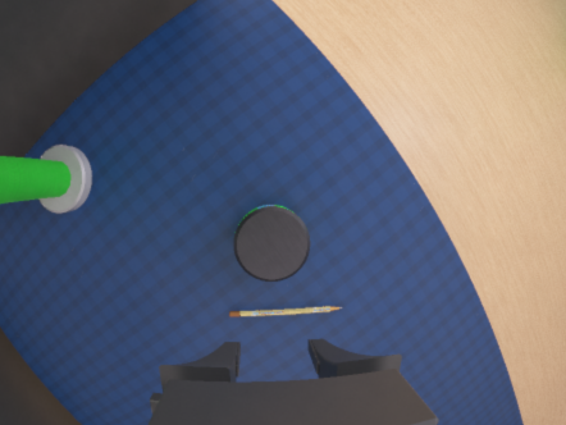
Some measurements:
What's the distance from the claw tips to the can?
The distance separating the can from the fingertips is 7.3 in.
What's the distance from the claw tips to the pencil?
The distance separating the pencil from the fingertips is 8.8 in.
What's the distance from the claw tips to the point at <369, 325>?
The distance separating the point at <369, 325> from the fingertips is 10.9 in.
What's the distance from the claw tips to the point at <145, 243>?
The distance separating the point at <145, 243> from the fingertips is 10.4 in.
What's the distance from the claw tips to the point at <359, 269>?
The distance separating the point at <359, 269> from the fingertips is 9.8 in.
